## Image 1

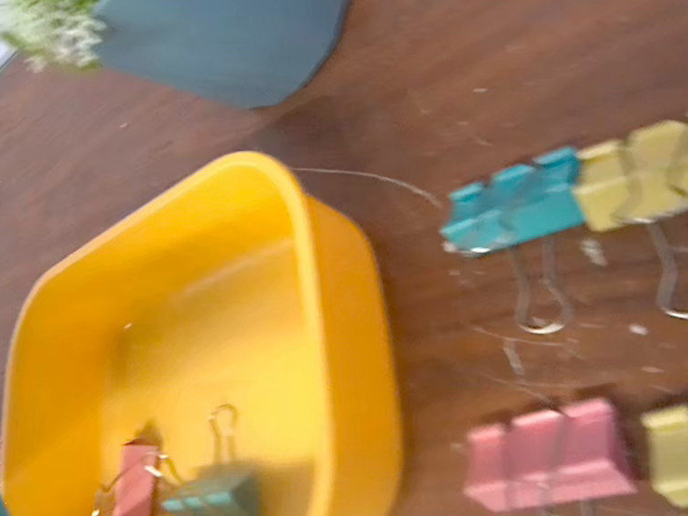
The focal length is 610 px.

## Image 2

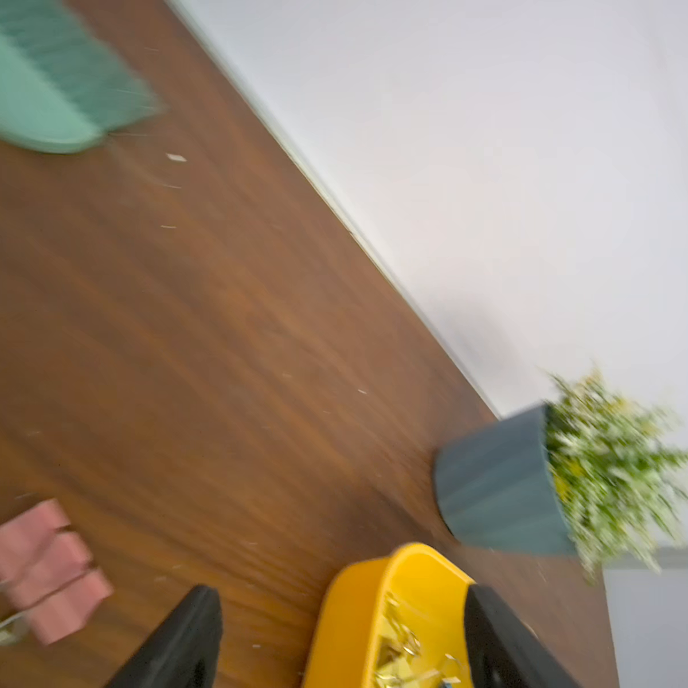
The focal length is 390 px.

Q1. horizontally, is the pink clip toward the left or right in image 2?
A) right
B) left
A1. B

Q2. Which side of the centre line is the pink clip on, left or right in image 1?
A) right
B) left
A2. A

